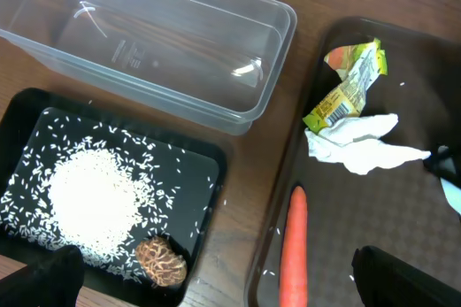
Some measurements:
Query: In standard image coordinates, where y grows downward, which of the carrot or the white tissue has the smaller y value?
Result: The white tissue
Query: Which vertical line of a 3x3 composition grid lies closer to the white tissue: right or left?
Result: Right
